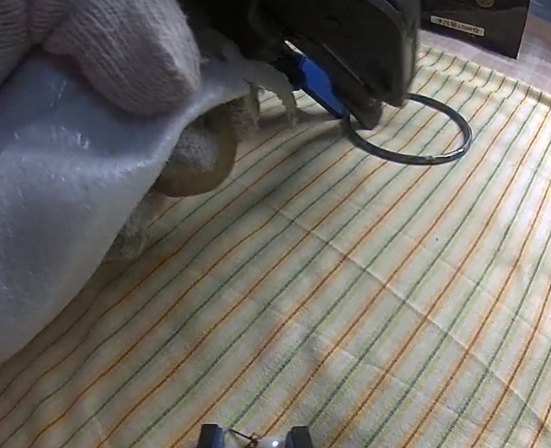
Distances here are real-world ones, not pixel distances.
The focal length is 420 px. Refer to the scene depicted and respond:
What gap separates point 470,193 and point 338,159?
6.3 cm

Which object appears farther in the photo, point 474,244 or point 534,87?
point 534,87

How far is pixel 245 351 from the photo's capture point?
13.2 cm

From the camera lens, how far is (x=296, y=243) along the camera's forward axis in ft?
0.528

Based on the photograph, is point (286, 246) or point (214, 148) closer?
point (214, 148)

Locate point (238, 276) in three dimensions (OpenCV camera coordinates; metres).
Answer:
(-0.014, 0.019, 0.153)

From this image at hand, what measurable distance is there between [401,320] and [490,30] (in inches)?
11.68

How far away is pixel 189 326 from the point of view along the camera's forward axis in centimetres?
14.0

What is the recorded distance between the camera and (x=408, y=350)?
128 mm

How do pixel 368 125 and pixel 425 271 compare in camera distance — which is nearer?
pixel 425 271

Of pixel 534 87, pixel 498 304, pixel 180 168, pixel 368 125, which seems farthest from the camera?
pixel 534 87

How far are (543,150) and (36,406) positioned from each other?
0.899 ft

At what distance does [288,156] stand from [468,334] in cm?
11.4

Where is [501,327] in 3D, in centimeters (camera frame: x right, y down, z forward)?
(8.1, 3.2, 13.0)

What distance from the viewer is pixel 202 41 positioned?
4.01 inches

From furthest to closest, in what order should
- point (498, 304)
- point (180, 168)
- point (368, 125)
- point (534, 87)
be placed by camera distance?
point (534, 87), point (368, 125), point (498, 304), point (180, 168)

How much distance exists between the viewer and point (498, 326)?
5.15 inches

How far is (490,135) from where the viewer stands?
209mm

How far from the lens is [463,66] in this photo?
26.4 cm

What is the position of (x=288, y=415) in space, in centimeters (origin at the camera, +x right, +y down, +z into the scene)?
(0.4, 5.7, 11.6)

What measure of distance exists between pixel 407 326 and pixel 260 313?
0.051m

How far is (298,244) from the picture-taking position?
0.528 feet

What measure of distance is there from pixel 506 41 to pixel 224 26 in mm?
309
